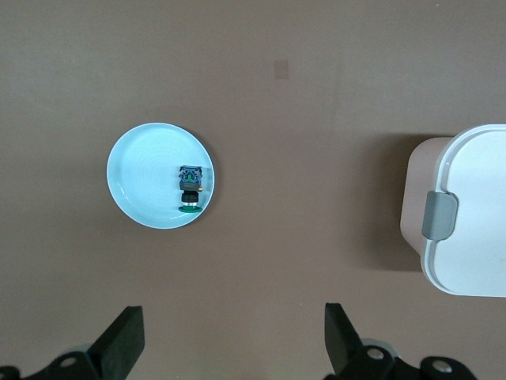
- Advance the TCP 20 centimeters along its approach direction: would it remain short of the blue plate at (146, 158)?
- Yes
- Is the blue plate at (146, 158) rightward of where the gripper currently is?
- No
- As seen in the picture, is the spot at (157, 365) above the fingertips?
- No
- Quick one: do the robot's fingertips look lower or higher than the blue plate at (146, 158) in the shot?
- Lower
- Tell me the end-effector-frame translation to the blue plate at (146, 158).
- Left 17.9 centimeters, up 9.0 centimeters, forward 37.5 centimeters
